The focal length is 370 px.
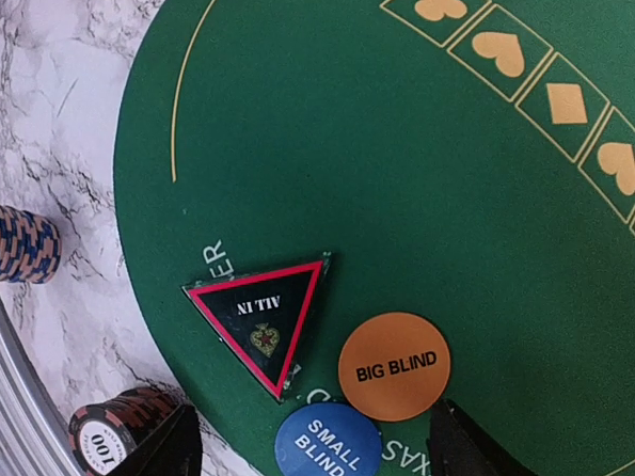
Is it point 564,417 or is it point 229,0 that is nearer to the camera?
point 564,417

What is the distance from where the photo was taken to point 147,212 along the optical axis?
0.17 meters

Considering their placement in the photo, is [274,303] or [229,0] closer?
[274,303]

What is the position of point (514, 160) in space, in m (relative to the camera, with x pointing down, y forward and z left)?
(-0.037, 0.157, -0.095)

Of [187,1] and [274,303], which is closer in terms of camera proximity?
[274,303]

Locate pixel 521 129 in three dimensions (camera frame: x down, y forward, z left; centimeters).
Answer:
(-5.4, 15.9, -10.2)

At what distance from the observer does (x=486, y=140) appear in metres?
0.16

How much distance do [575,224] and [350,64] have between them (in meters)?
0.14

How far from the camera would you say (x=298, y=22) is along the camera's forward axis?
0.18 metres

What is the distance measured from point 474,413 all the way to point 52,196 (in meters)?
0.26

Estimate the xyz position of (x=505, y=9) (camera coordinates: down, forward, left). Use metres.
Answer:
(-0.134, 0.168, -0.111)

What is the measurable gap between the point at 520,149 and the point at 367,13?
0.354 ft

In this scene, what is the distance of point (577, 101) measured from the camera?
157 millimetres

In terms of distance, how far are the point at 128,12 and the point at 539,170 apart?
0.27m

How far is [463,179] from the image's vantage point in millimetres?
159

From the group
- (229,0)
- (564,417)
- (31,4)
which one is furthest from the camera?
(31,4)

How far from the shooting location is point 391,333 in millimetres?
152

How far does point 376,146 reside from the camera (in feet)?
0.54

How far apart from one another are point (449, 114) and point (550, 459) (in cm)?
18.1

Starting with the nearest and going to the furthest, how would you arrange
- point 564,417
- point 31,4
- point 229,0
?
1. point 564,417
2. point 229,0
3. point 31,4

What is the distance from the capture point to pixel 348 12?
175 millimetres

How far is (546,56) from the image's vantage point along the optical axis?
0.531 ft

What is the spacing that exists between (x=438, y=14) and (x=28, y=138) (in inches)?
10.64
